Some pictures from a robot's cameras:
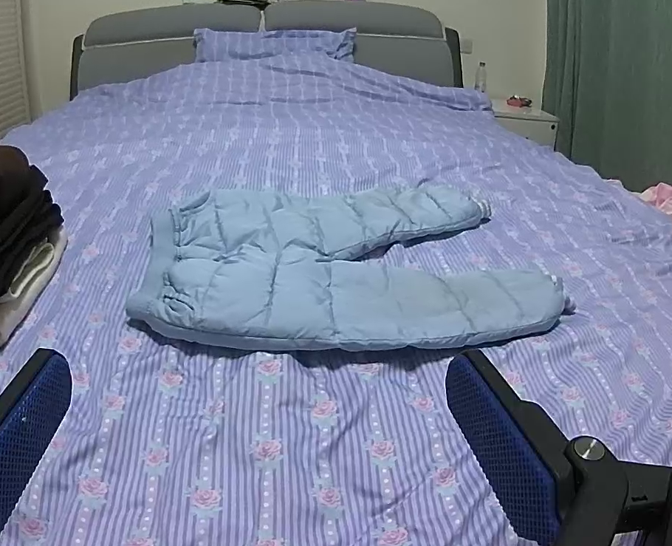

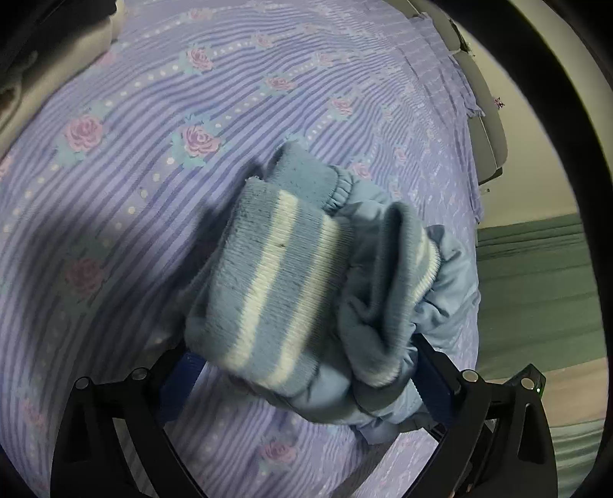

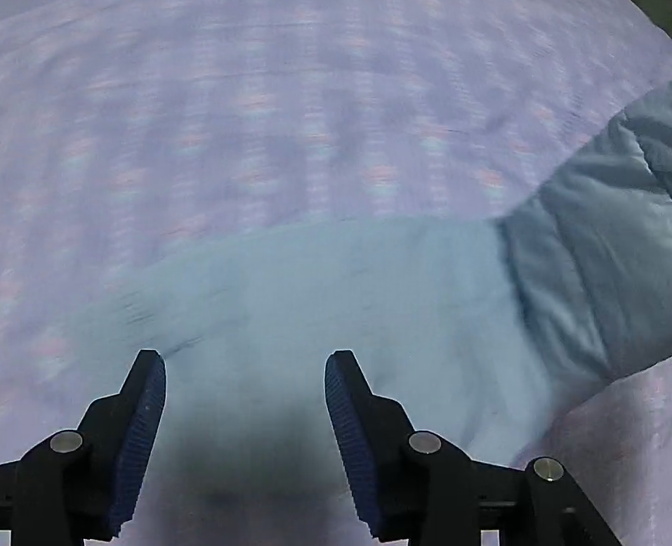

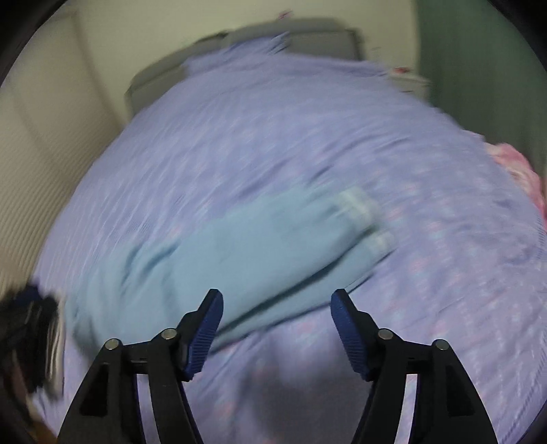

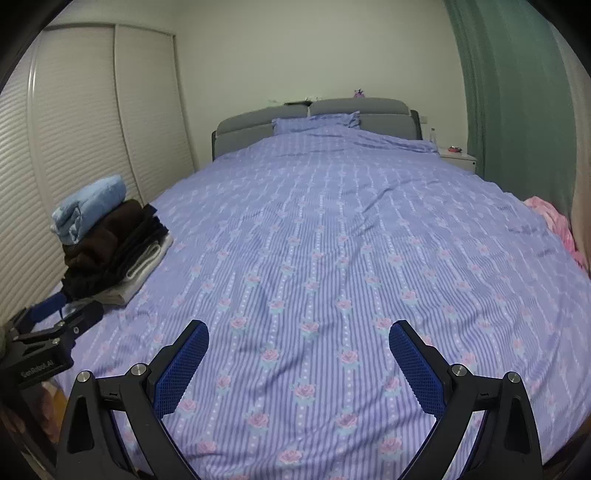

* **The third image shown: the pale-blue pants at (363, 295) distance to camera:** 11.1 inches
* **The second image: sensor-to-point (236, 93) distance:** 4.1 inches
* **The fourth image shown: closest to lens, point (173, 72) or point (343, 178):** Point (343, 178)
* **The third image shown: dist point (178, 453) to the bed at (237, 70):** 13.1 inches
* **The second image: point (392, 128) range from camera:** 9.6 inches
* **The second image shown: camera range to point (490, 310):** 48.5 inches
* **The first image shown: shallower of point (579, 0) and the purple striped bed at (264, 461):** The purple striped bed at (264, 461)
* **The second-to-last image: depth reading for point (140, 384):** 6.8 inches
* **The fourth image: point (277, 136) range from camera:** 17.4 inches
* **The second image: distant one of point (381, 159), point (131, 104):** Point (381, 159)
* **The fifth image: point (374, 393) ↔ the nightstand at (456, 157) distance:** 84.9 inches
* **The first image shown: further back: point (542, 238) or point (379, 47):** Point (379, 47)
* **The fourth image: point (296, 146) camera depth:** 15.9 inches
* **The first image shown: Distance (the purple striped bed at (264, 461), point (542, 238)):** 21.9 inches
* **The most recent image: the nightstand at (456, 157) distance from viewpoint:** 62.0 inches
